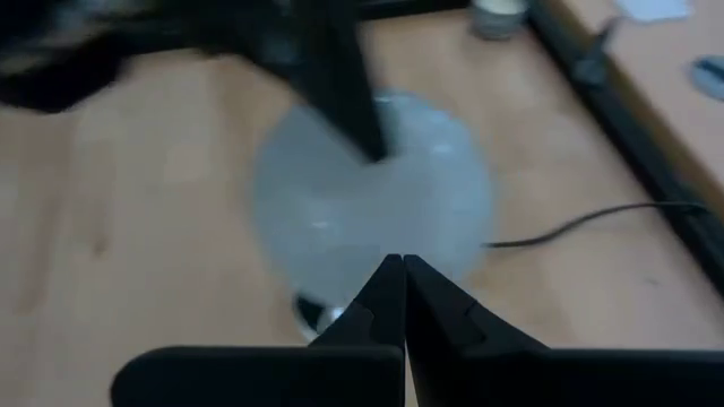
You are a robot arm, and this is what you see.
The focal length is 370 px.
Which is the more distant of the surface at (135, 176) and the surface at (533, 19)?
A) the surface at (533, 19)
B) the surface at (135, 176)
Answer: A)
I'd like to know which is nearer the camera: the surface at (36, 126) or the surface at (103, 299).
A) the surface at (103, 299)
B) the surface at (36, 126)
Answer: A)
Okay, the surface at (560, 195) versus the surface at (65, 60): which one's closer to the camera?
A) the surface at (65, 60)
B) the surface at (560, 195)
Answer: A)
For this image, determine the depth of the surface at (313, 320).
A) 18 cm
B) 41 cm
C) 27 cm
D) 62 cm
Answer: C)
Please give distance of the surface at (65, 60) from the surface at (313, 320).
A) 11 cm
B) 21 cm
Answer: B)
